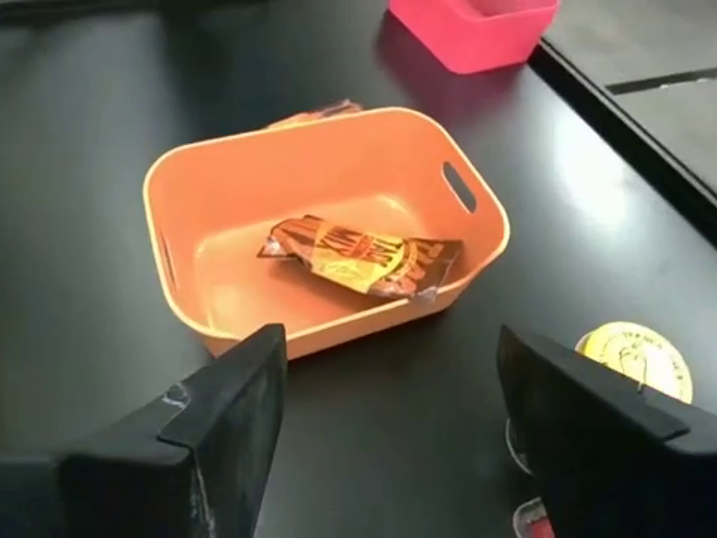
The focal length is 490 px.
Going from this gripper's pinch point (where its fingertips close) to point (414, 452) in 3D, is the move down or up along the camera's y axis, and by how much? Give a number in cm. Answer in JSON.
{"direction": "down", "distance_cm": 9.1}

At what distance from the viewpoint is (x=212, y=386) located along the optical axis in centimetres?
7.4

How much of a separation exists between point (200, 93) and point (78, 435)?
1.088ft

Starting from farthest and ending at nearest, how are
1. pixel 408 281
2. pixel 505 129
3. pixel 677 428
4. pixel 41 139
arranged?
1. pixel 505 129
2. pixel 41 139
3. pixel 408 281
4. pixel 677 428

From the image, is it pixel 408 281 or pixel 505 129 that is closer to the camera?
pixel 408 281

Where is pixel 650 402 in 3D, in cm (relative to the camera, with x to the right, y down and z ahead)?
(4.2, 1.9, 7.0)

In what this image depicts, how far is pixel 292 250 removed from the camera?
0.33 meters

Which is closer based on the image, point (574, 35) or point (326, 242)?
point (326, 242)

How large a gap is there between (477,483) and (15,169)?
0.42 m

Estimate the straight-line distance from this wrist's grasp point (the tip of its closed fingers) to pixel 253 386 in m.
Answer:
0.04

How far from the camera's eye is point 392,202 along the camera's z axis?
15.66 inches

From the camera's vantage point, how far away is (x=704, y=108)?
2.00m

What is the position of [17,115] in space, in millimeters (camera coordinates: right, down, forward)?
(-308, -138, 434)

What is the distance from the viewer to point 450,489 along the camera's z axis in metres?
0.28

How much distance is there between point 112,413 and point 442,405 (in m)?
0.20

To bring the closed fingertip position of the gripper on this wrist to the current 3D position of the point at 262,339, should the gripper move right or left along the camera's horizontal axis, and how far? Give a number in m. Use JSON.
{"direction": "left", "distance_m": 0.030}

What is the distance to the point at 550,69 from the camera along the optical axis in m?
0.54

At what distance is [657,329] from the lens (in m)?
0.36

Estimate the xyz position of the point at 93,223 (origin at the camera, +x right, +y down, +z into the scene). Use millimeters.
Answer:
(-202, -35, 369)

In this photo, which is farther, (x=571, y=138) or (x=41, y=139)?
(x=571, y=138)

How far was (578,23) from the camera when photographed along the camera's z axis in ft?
7.71

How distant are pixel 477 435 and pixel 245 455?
251mm

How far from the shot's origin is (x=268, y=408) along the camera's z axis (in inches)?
3.46

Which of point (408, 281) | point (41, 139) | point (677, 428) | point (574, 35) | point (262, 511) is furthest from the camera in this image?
point (574, 35)

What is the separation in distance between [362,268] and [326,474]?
0.409 feet

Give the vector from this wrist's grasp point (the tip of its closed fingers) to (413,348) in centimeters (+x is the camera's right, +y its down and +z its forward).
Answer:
(2.6, 3.6, 22.0)

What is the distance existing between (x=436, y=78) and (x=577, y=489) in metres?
0.51
